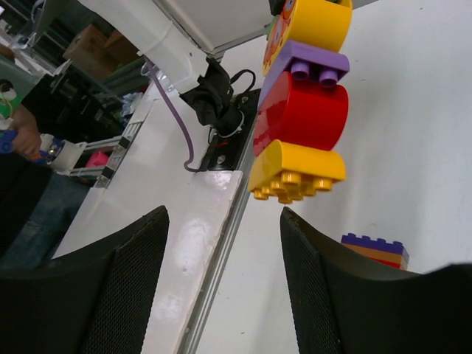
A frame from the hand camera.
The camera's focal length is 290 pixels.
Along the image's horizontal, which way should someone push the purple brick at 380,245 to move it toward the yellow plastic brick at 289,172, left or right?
Left.
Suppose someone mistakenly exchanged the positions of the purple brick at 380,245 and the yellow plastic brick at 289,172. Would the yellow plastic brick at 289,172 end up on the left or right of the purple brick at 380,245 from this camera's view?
Right.
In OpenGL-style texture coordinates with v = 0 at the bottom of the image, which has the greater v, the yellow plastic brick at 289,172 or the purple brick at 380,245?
The yellow plastic brick.
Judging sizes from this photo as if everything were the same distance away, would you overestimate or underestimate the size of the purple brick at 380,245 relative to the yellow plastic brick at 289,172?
Underestimate.
